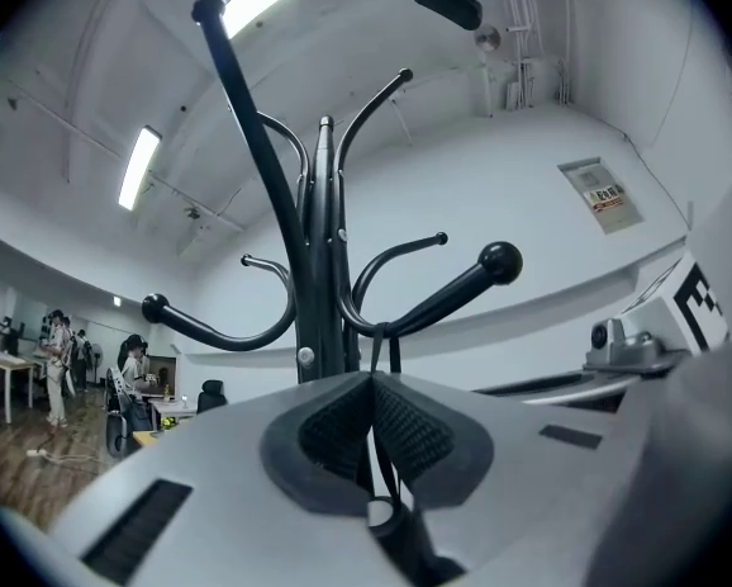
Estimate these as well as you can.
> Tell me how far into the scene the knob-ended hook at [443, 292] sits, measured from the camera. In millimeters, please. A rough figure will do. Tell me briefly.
Estimated at 93 millimeters.
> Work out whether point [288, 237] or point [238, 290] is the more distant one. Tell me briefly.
I think point [238, 290].
